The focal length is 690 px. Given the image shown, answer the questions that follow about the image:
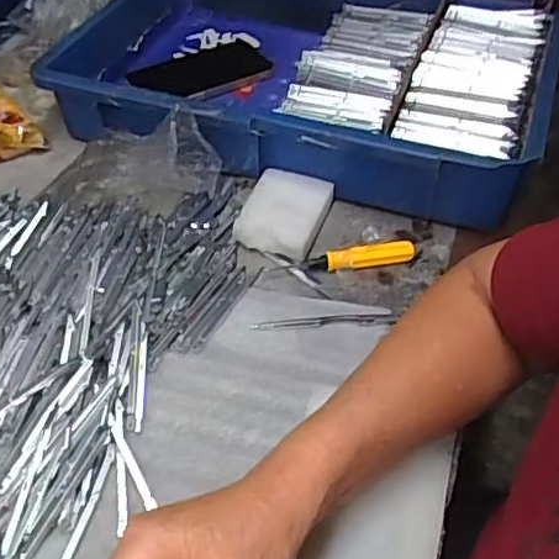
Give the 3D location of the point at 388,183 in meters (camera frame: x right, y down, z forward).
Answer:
(0.084, -0.074, 0.533)

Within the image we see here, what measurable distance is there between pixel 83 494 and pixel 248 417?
10.7cm

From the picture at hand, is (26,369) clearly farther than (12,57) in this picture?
No

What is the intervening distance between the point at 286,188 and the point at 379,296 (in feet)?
0.391

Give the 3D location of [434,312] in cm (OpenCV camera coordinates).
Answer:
(8.6, 1.8, 38.1)

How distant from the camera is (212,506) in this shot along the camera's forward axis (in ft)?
0.956

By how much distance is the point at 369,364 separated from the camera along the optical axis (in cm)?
37.1

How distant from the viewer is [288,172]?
1.840 feet

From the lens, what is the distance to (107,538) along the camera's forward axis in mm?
384

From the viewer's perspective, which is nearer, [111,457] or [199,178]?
[111,457]

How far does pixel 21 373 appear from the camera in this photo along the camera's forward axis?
16.78 inches

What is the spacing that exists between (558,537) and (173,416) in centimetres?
23.4

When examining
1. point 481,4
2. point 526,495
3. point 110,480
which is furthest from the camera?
point 481,4

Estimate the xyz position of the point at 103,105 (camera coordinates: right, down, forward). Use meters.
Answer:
(-0.146, -0.144, 0.567)

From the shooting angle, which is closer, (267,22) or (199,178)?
(199,178)

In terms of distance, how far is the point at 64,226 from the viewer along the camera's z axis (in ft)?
1.675

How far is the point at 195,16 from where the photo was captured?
29.42 inches

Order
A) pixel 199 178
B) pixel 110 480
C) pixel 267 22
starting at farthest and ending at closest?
1. pixel 267 22
2. pixel 199 178
3. pixel 110 480

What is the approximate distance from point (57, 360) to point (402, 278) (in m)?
0.253

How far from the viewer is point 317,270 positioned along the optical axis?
52.0 cm

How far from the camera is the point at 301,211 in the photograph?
0.531 metres

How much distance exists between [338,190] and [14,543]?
13.46 inches

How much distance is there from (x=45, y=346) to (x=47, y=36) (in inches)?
14.10
